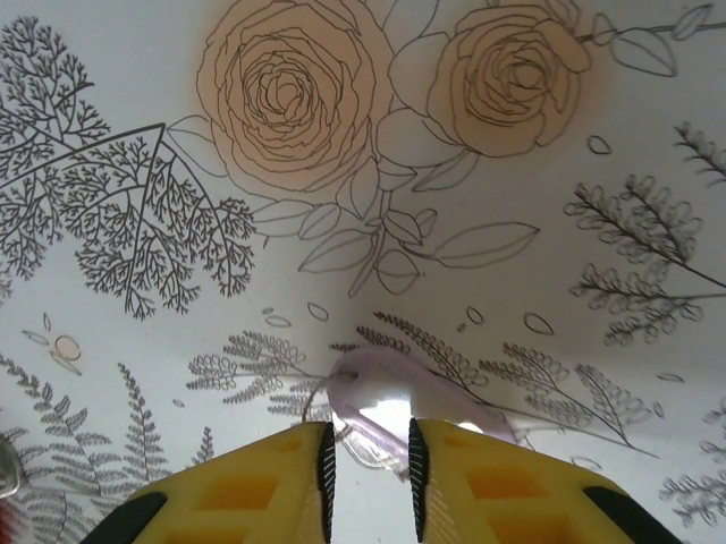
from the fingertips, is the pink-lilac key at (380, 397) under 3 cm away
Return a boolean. True
